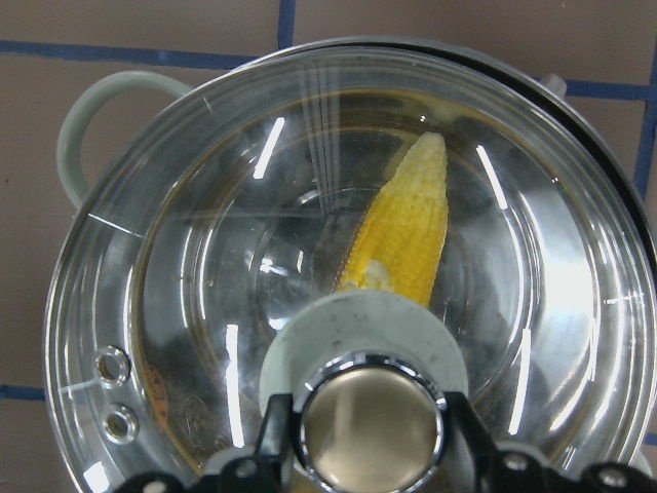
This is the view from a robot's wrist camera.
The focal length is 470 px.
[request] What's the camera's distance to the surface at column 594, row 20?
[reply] Approximately 29.9 cm
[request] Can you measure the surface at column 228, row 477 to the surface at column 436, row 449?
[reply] Approximately 5.7 cm
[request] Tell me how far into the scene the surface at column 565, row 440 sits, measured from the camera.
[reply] Approximately 21.2 cm
